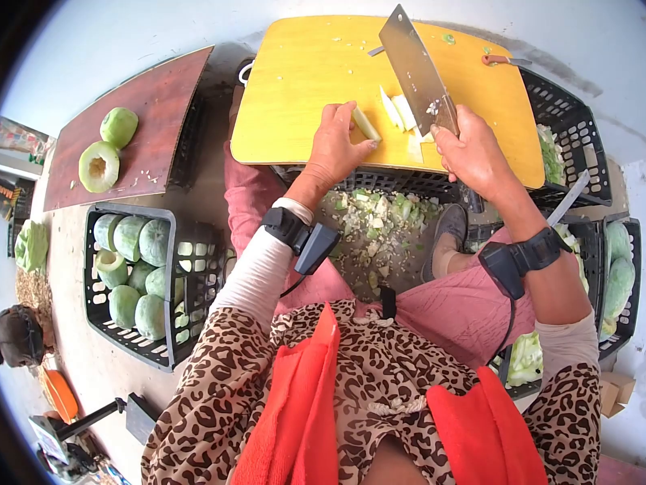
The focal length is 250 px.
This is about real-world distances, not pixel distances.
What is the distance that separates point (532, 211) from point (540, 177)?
28.0cm

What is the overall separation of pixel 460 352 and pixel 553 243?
0.219 meters

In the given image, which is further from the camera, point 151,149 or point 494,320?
point 151,149

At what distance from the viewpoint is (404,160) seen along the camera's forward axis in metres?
0.361

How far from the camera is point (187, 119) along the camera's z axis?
62.3cm

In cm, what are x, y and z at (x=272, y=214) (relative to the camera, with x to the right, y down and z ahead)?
(-6.2, -3.4, 29.8)

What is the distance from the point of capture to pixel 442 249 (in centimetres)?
56.2

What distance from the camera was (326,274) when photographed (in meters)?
0.491

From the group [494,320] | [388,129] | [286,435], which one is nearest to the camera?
[286,435]

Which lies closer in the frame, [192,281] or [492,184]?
[492,184]

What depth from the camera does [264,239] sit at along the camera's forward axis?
0.975ft

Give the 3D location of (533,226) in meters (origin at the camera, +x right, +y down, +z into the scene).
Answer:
(0.205, -0.018, 0.179)

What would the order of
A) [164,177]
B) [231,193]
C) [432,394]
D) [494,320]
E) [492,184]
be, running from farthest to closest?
[231,193]
[164,177]
[494,320]
[492,184]
[432,394]

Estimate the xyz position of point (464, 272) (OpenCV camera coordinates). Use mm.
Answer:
(225, 47, 351)

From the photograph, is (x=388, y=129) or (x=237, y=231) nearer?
(x=388, y=129)

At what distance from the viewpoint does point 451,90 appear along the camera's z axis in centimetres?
35.8

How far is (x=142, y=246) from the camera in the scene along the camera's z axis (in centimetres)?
53.6

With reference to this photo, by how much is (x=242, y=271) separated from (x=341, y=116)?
240mm

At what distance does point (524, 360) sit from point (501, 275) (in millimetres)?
434

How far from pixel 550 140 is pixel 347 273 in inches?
35.55

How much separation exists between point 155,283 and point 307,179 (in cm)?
58.3

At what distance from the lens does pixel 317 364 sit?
182mm

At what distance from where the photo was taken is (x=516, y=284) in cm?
20.6
